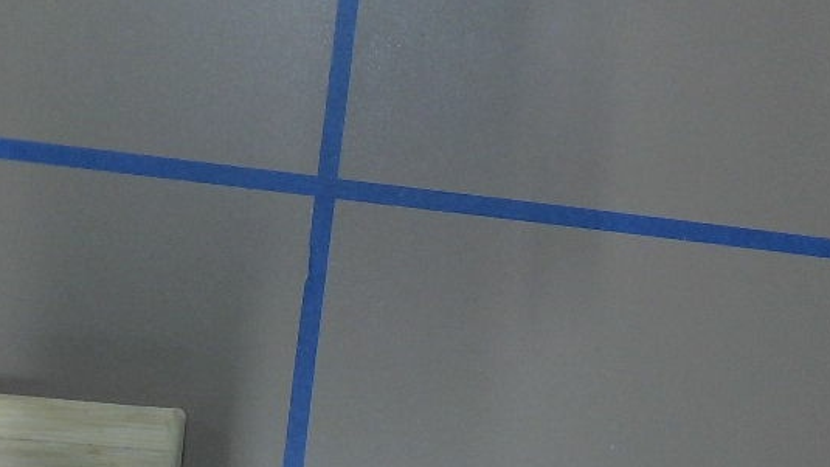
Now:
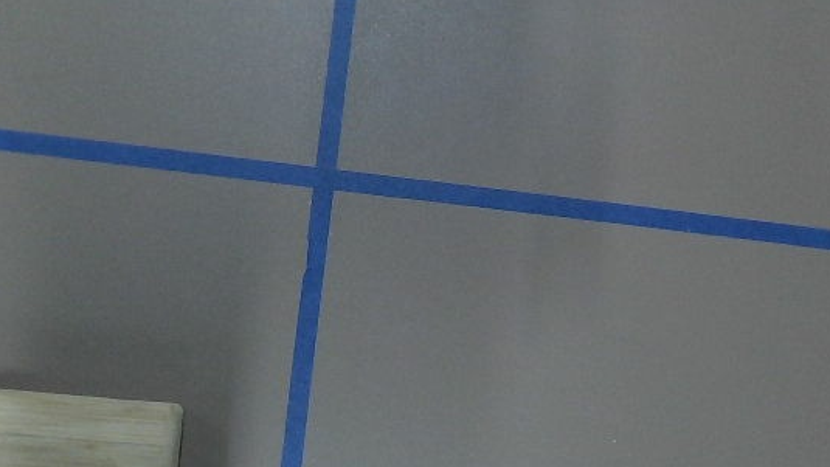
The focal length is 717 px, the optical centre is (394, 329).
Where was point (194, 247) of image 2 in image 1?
[197, 254]
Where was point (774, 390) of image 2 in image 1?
[771, 396]
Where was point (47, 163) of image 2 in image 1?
[53, 172]
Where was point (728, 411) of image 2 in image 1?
[725, 418]
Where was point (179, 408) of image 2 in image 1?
[182, 414]
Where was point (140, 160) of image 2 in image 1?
[144, 169]
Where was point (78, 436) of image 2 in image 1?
[82, 441]
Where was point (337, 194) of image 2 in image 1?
[338, 203]
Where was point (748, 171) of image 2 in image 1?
[744, 180]
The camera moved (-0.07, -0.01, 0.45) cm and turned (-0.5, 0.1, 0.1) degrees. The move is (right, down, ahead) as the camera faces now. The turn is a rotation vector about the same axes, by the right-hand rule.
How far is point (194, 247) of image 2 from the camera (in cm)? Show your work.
Match in image 1: (197, 254)
Lens distortion: small
With the camera's turn undone = (197, 254) rotated by (0.5, -0.1, -0.1) degrees = (195, 248)
Disparity in x = 195 − 194 = 1 px, too small to triangulate
Depth ≈ 35.0 cm
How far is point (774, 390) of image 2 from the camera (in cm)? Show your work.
Match in image 1: (771, 396)
Lens distortion: small
With the camera's turn undone = (771, 396) rotated by (0.5, -0.1, -0.1) degrees = (769, 389)
Disparity in x = 769 − 774 = -5 px, too small to triangulate
Depth ≈ 36.8 cm
